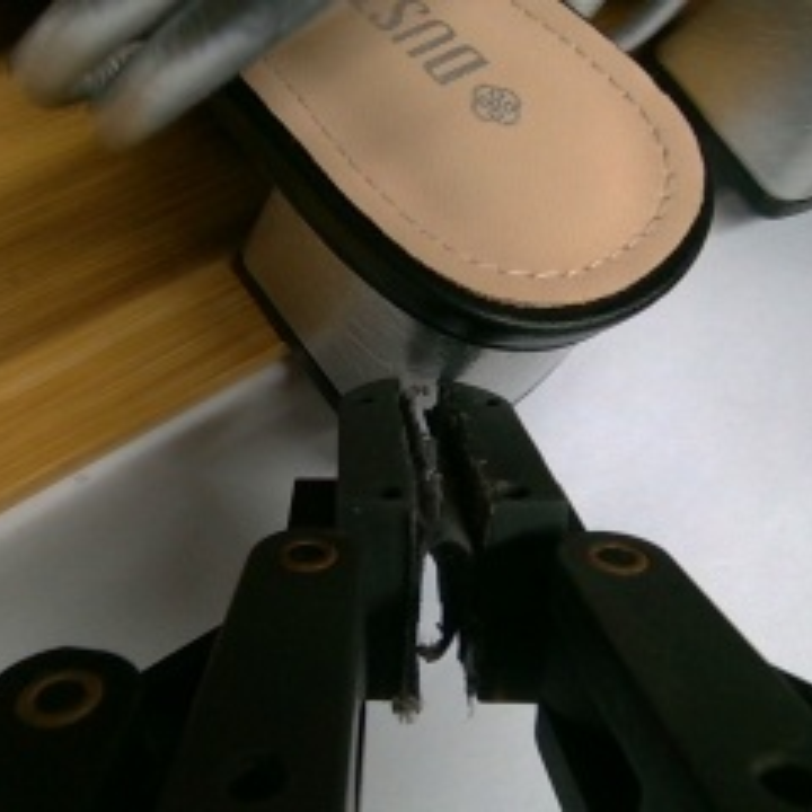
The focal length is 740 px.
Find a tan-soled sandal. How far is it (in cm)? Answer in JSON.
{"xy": [485, 218], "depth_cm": 9.3}
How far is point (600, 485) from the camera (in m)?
0.150
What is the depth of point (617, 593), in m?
0.066
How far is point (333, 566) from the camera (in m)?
0.069
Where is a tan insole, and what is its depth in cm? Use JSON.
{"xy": [475, 116], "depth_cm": 9.9}
